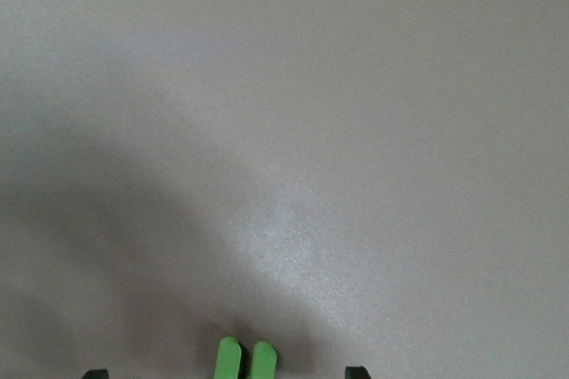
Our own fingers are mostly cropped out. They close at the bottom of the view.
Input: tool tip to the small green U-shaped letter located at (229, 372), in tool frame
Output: 0.1 centimetres to the right, 0.4 centimetres up and 0.5 centimetres back
